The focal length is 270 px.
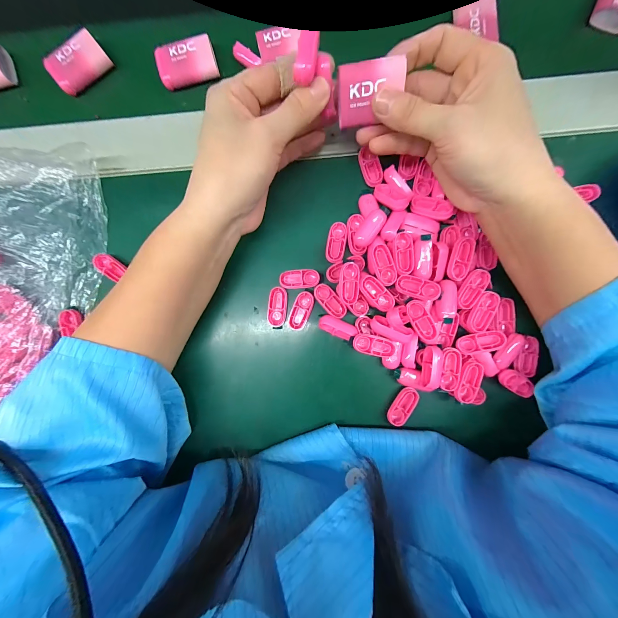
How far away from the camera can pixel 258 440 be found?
0.756 ft

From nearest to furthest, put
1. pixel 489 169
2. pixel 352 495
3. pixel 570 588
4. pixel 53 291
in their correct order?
pixel 570 588
pixel 489 169
pixel 352 495
pixel 53 291

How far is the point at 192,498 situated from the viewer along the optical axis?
0.172 meters

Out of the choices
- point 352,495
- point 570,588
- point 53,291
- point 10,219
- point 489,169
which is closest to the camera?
point 570,588

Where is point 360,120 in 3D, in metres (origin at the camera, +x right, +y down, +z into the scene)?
(0.036, -0.131, 0.185)

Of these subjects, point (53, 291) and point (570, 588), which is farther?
point (53, 291)

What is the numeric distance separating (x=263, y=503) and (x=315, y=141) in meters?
0.274

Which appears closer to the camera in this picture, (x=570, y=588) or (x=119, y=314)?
(x=570, y=588)

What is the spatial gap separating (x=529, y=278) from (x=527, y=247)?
0.027 meters

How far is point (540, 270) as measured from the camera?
0.593 feet

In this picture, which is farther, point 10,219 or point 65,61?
point 65,61

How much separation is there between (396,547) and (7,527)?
0.212m

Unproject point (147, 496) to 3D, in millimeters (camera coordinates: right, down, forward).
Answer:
(-108, 125, 177)

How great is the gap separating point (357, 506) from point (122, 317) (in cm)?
19.5

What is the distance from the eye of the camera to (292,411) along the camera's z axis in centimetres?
23.8

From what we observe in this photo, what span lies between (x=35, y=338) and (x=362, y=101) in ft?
0.995

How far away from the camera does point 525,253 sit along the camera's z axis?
18.2cm

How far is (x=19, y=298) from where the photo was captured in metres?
0.212

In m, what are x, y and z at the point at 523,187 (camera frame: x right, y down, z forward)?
(0.127, -0.072, 0.158)

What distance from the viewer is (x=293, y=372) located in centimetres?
24.3

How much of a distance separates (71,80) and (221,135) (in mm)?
201

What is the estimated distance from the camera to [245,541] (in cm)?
16.1

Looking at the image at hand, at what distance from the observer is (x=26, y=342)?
21.3 cm
